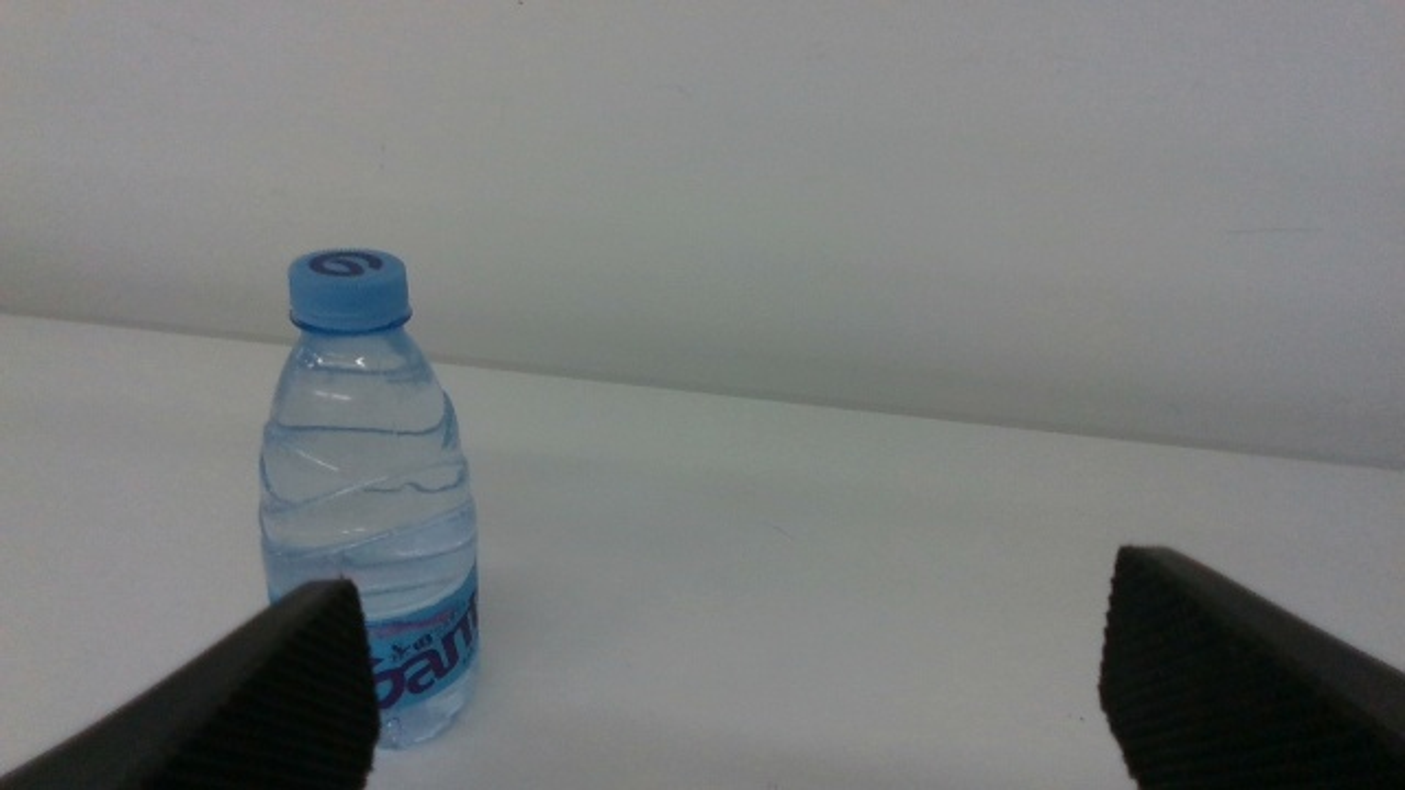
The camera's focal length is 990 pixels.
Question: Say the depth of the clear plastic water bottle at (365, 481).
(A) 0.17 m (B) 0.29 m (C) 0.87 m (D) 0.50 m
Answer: (B) 0.29 m

